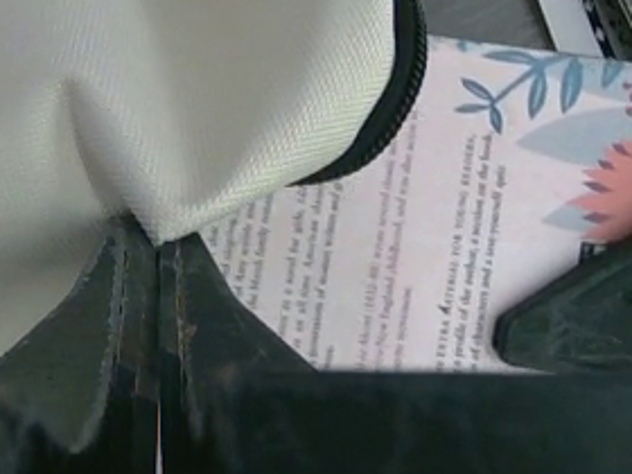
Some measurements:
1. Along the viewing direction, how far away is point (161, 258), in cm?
12.2 cm.
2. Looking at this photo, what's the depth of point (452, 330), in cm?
24.9 cm.
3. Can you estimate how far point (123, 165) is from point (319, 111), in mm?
31 mm.
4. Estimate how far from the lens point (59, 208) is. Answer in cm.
14.7 cm.
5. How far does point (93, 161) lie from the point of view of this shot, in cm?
13.9 cm.
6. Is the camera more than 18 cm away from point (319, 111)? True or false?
False.
